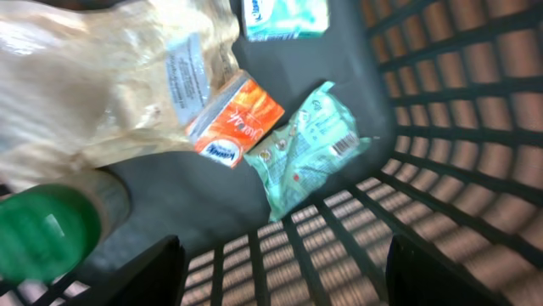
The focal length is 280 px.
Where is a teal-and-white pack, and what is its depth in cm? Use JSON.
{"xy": [284, 17], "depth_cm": 24.2}
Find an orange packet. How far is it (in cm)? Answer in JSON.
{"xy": [237, 119], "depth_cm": 23.3}
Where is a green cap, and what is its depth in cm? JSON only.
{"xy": [47, 229], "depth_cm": 19.0}
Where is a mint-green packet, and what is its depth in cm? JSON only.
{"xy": [310, 145], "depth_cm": 26.2}
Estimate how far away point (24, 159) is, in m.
0.235
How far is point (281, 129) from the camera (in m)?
0.262
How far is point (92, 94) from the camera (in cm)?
22.5
